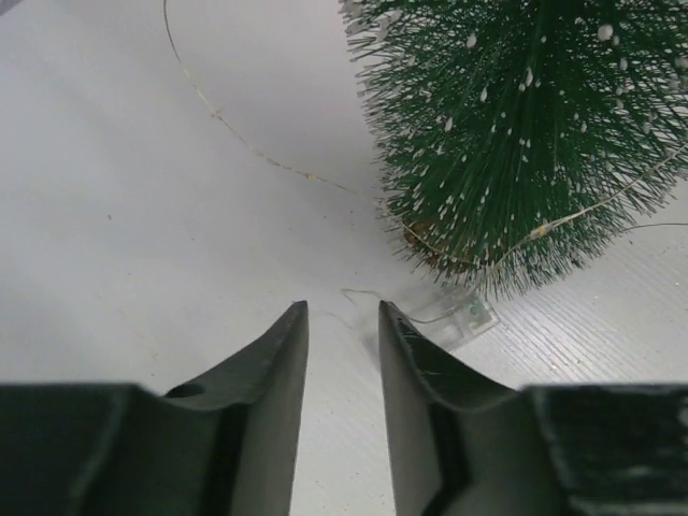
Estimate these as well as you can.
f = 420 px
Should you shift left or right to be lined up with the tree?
right
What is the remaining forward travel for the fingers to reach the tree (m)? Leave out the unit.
0.049
